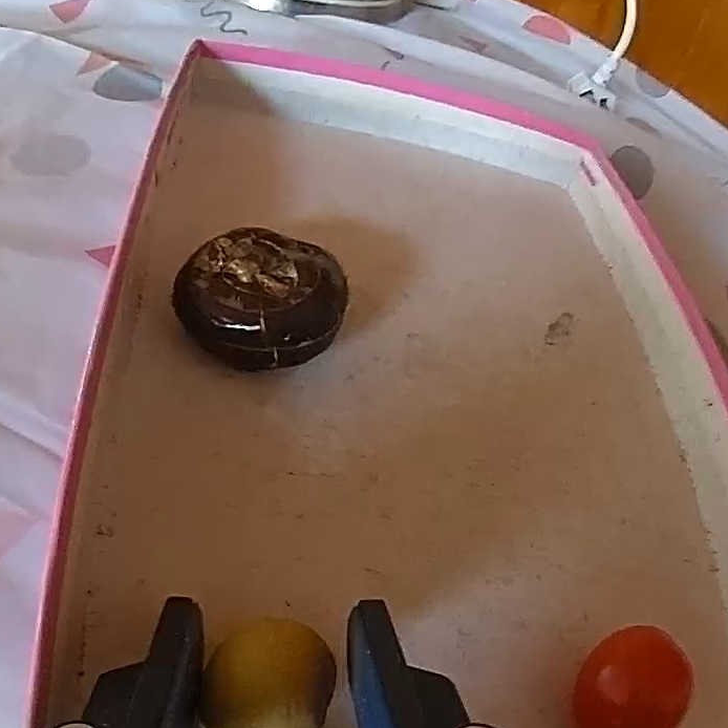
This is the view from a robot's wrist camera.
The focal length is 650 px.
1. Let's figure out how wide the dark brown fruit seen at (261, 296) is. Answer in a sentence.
The physical width of the dark brown fruit seen at (261, 296) comes out to 0.044 m.
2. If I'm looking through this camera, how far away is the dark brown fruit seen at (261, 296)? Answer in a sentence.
Looking through the camera, the dark brown fruit seen at (261, 296) is about 0.155 m away.
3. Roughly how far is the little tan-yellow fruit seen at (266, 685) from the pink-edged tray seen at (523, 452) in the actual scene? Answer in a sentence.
As the crow flies, the little tan-yellow fruit seen at (266, 685) to the pink-edged tray seen at (523, 452) is 0.111 m.
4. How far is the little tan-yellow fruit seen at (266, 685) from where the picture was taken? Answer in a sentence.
In camera coordinates, the little tan-yellow fruit seen at (266, 685) has a depth of 0.099 m.
